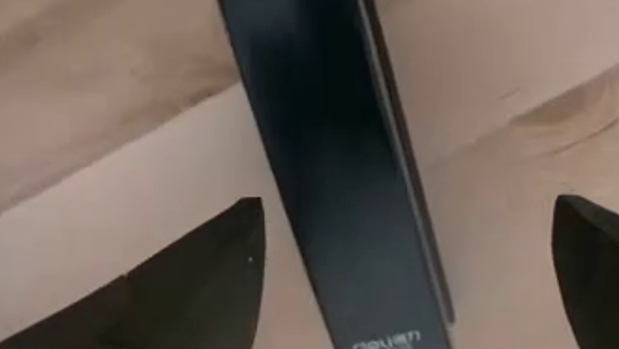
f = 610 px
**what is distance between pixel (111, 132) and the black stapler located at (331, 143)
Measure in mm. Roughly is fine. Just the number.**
84

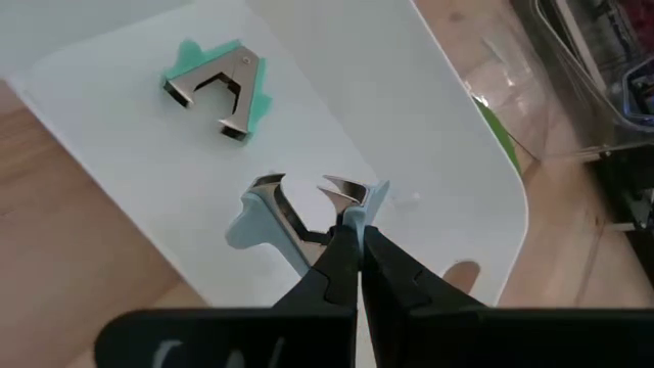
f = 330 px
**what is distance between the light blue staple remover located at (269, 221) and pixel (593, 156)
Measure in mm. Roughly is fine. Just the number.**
453

